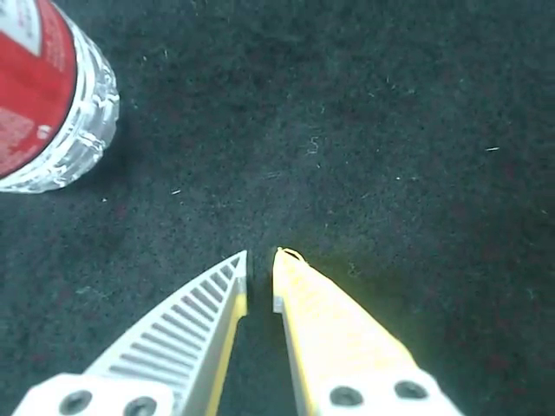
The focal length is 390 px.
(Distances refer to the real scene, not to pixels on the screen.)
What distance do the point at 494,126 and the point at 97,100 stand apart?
0.134 meters

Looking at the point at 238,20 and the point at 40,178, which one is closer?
the point at 40,178

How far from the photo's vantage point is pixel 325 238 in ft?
0.455

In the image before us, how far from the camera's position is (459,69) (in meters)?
0.141

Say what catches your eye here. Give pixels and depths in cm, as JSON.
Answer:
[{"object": "red label", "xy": [42, 96], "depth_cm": 10.0}]

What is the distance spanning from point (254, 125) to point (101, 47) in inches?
2.49

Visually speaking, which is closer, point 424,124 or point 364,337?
point 364,337

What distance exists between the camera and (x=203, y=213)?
141 mm

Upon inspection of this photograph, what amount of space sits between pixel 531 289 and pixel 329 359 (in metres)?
0.094

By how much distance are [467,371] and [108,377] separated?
0.387ft

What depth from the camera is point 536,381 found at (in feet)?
0.442

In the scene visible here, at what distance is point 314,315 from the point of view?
0.327 feet

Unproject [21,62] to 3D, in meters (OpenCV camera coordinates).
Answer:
(-0.056, -0.032, 0.089)

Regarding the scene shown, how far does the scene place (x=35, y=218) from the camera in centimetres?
14.2

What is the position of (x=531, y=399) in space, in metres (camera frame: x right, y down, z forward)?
(0.090, 0.068, 0.135)

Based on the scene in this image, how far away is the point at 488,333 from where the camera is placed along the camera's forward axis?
0.136m

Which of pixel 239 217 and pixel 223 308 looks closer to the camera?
pixel 223 308

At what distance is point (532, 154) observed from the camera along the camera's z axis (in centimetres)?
13.9
